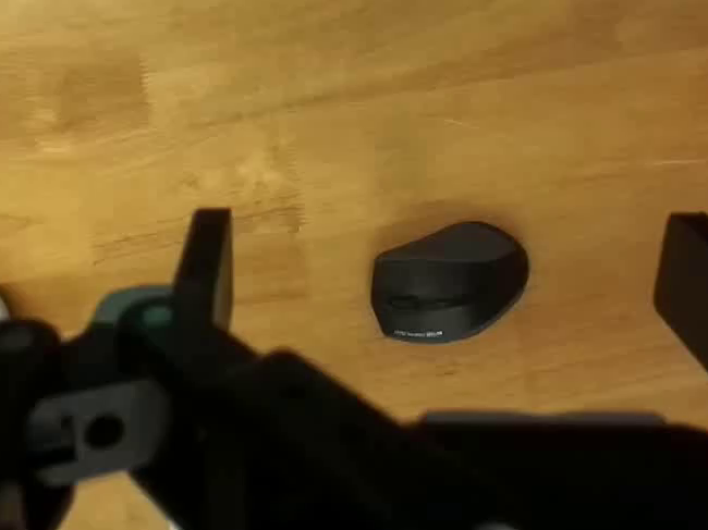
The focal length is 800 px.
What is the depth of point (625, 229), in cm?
52.6
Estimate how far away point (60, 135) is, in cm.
49.6
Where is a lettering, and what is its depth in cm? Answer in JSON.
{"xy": [418, 334], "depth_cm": 49.8}
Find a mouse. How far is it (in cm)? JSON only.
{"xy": [451, 280], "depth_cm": 48.9}
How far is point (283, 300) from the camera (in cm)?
51.8
